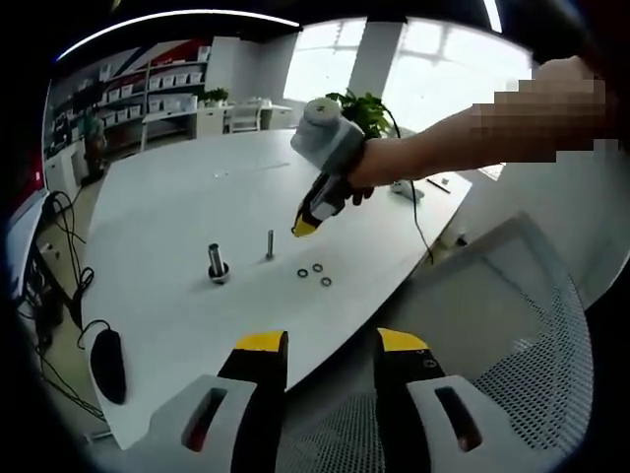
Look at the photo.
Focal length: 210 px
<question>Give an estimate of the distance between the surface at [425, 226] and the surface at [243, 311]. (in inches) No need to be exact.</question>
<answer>23in.</answer>
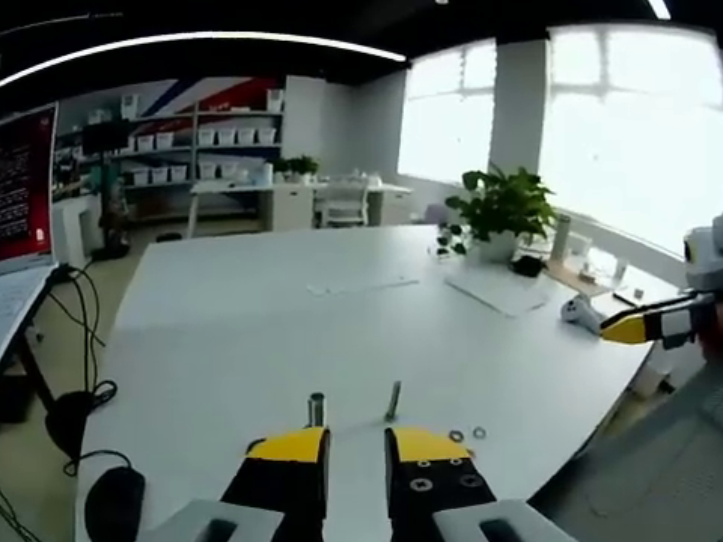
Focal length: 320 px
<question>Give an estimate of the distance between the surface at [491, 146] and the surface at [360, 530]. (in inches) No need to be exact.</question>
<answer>143in.</answer>
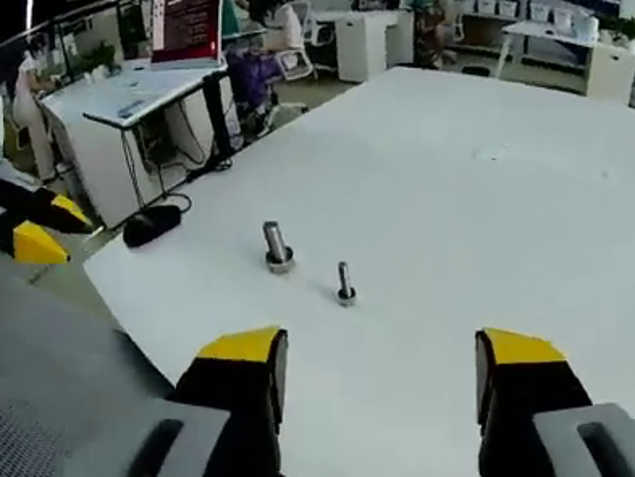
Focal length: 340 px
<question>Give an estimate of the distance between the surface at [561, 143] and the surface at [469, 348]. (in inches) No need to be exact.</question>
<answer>21in.</answer>
